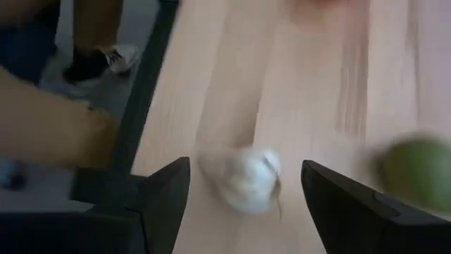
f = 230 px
[request] If the green fruit at (416, 162) were pushed directly toward the centre of the photo, which way would it move in the image, left or right?
[reply] Left
[request] If someone at the camera is told to take the rightmost of the two, which do they pick, the whitish bulb at (243, 170) or the green fruit at (416, 162)?
[reply] The green fruit
